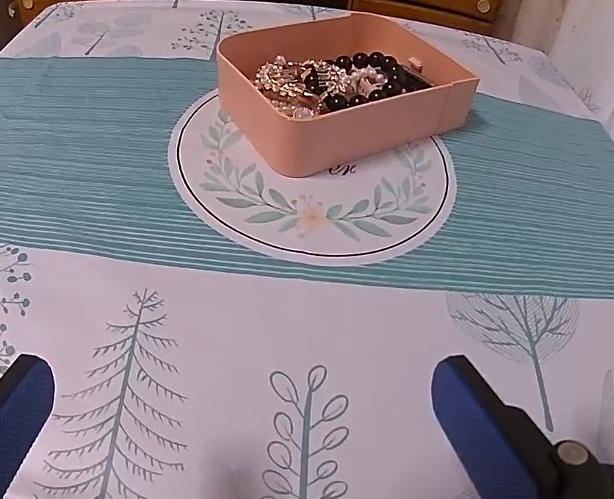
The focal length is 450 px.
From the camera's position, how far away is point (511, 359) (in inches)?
8.91

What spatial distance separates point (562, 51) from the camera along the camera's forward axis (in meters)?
0.626

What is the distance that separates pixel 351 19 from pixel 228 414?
0.343 m

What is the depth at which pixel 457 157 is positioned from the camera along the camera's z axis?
0.331 metres

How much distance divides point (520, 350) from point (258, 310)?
148 millimetres

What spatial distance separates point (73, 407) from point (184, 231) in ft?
0.384

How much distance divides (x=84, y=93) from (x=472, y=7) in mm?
868

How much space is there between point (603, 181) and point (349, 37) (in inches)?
10.70

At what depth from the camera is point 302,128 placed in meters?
0.261

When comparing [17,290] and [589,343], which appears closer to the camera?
[17,290]

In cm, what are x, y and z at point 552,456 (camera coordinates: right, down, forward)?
(4.9, 4.0, 7.2)

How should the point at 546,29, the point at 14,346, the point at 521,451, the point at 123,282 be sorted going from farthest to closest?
1. the point at 546,29
2. the point at 123,282
3. the point at 14,346
4. the point at 521,451

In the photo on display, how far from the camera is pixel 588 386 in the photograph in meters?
0.219

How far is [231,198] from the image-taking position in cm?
27.4

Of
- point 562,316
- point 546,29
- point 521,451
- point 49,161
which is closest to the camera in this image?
point 521,451

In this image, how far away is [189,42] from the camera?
398 mm

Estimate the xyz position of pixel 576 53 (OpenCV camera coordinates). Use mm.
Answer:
(460, -309, 603)

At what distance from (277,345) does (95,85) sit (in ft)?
0.906

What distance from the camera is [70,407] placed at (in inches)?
7.03

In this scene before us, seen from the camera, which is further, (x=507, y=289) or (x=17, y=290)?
(x=507, y=289)

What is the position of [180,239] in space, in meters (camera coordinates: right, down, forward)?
(-0.071, -0.005, 0.248)

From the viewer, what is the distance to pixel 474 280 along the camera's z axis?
0.845 ft
